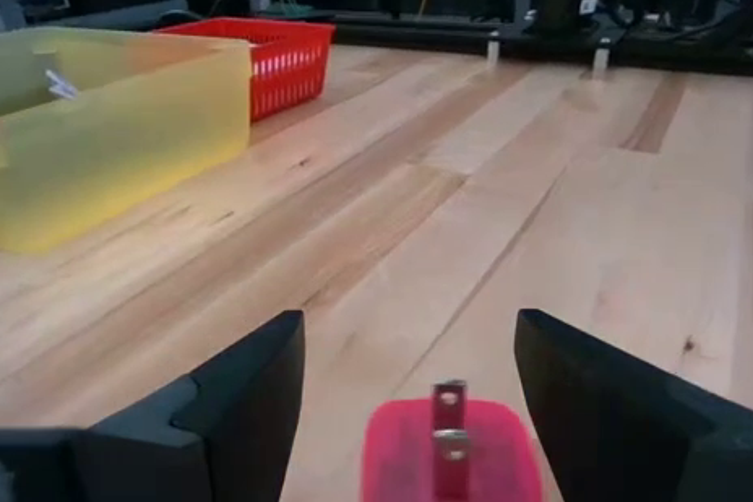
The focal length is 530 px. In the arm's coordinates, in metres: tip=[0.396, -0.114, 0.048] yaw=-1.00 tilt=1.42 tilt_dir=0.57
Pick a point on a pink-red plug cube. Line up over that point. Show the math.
Pink-red plug cube: at (453, 463)
Where the gripper would land: (411, 394)
Offset right in the image ≈ 0.005 m
Offset up in the image ≈ -0.023 m
Image right, in the arm's axes = (cos(yaw), sin(yaw)) = (cos(-1.00), sin(-1.00)) = (0.540, -0.841)
Image up, in the arm's axes = (-sin(yaw), cos(yaw)) = (0.841, 0.540)
Move = offset right · image right + offset up · image up = 0.005 · (0.540, -0.841) + (-0.023) · (0.841, 0.540) = (-0.017, -0.017) m
New position = tip + move = (0.396, -0.114) + (-0.017, -0.017) = (0.379, -0.131) m
Length of the move = √((-0.017)² + (-0.017)²) = 0.024 m
Lined up to begin with (within 0.02 m)? 0.024 ≥ 0.02, so no
